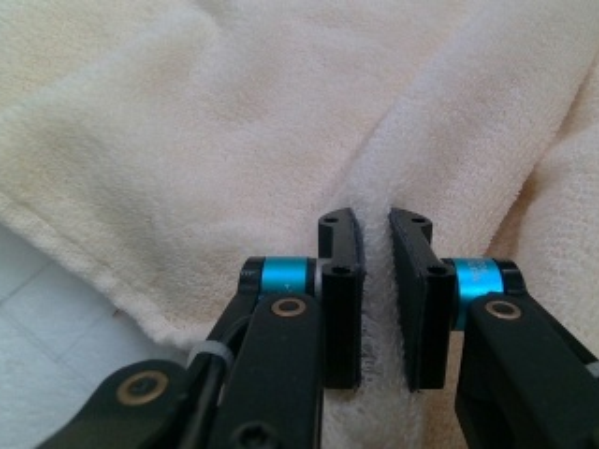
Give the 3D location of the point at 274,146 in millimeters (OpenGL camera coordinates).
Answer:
(-9, 29, -153)

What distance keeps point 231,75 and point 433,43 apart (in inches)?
3.96

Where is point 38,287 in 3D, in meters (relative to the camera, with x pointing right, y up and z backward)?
(-0.074, -0.018, -0.121)

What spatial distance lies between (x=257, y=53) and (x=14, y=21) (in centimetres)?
9.8

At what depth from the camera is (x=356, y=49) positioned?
187 millimetres

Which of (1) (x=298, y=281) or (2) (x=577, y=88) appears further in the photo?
(2) (x=577, y=88)

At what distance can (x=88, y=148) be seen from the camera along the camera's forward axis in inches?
4.58

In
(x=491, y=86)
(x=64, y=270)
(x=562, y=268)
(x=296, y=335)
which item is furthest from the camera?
(x=491, y=86)

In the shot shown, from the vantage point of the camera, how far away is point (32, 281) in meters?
0.121

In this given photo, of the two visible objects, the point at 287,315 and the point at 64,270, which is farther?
the point at 64,270

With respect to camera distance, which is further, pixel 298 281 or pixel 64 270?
pixel 64 270

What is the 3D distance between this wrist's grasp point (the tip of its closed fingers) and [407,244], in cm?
2.7

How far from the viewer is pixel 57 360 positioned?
4.39 inches

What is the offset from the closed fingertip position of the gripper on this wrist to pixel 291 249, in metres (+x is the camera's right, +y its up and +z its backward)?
(-0.021, 0.001, 0.000)

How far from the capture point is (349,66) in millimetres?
181

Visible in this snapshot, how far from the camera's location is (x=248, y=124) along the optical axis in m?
0.157

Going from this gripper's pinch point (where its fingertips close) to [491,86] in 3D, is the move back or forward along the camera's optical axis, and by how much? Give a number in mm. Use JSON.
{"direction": "forward", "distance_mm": 30}

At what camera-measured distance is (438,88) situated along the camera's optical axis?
13.7 centimetres

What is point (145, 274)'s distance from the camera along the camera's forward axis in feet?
0.332

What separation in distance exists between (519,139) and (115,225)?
0.127 m

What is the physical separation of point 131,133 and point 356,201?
0.082m

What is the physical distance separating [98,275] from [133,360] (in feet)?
0.076

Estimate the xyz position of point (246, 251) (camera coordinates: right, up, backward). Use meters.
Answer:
(-0.014, -0.007, -0.108)

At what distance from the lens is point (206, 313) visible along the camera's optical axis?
98 millimetres

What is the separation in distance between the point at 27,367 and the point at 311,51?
0.155 m

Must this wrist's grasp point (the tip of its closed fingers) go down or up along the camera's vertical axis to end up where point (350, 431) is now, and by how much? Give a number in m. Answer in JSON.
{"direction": "down", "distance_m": 0.036}

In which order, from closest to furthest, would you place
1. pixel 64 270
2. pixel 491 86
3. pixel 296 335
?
pixel 296 335 < pixel 64 270 < pixel 491 86
